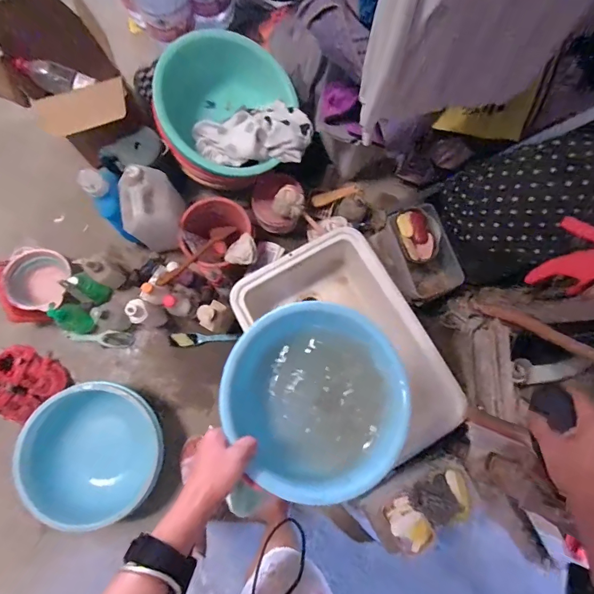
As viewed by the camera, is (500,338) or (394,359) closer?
(394,359)

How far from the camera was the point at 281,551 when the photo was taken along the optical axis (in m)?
0.653

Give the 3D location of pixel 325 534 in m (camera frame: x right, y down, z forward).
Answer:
(0.089, 0.736, 1.174)

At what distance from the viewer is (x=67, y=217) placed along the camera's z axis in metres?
1.272

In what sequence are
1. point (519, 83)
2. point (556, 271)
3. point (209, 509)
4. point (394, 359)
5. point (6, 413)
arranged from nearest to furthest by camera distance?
point (209, 509), point (394, 359), point (556, 271), point (519, 83), point (6, 413)

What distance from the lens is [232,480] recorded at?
414mm

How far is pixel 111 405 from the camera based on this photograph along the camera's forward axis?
3.766 feet

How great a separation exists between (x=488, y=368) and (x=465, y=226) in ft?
1.120

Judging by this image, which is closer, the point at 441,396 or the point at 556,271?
the point at 556,271

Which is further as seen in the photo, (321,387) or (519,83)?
(519,83)

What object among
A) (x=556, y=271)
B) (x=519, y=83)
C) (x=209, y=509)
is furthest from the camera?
(x=519, y=83)

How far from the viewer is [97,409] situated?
113.8 cm

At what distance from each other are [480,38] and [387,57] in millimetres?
420

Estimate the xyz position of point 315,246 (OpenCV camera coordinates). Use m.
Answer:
(0.052, -0.139, 1.032)

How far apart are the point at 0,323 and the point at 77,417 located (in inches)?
15.21

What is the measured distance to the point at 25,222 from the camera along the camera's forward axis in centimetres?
142.2

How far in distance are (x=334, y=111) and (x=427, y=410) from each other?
831 mm

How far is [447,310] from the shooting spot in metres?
1.059

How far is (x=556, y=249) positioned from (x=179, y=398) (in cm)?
112.9

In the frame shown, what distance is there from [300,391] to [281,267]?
0.509 m

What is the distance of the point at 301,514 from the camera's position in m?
1.171

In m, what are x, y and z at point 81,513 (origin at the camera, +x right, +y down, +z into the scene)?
(-0.642, 0.645, 1.124)

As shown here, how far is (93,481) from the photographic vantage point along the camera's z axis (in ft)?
3.762
